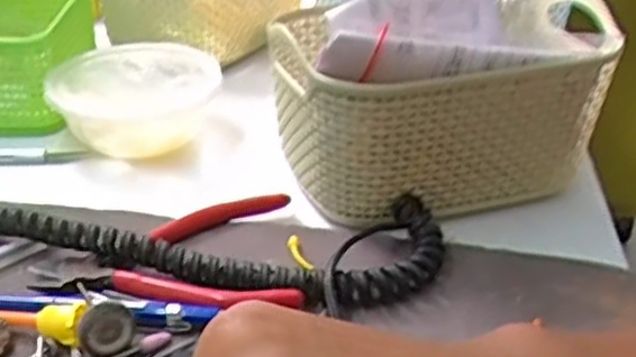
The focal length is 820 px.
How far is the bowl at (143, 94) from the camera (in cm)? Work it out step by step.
Edges: (43, 87), (221, 87)
Actual span ~ 11.0 cm
Span in the image = 221 - 43 = 178 px
Distance = focal length * actual span / span in the image = 820 * 11.0 / 178 = 50.7 cm
